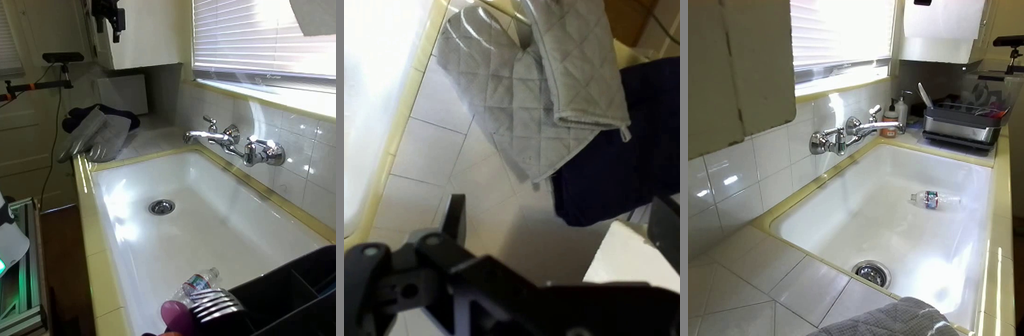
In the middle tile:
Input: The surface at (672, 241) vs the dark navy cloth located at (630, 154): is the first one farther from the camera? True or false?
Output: false
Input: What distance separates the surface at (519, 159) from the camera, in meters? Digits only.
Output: 0.586
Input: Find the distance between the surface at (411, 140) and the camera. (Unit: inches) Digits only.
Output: 22.9
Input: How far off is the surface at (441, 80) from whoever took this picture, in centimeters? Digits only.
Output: 56.5
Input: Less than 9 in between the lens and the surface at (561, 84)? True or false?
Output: false
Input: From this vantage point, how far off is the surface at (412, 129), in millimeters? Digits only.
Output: 576
